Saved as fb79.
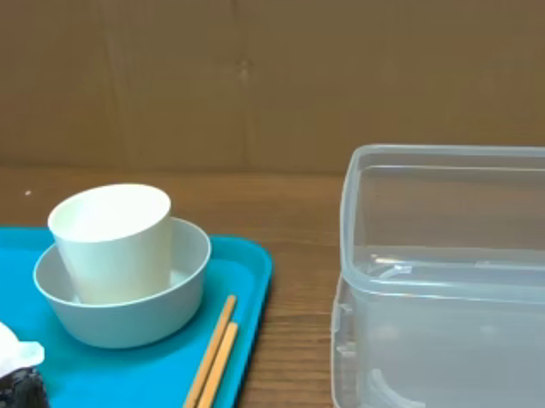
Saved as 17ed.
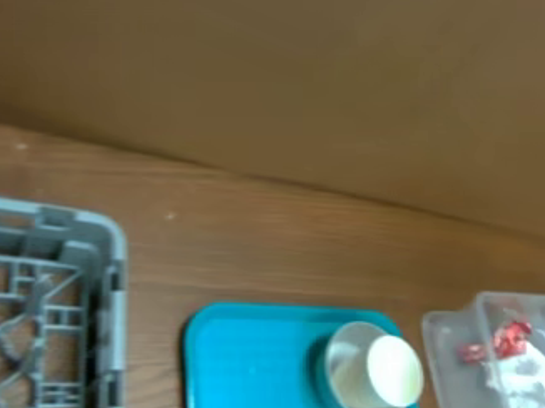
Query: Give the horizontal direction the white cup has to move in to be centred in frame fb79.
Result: Right.
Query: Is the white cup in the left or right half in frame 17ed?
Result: Right.
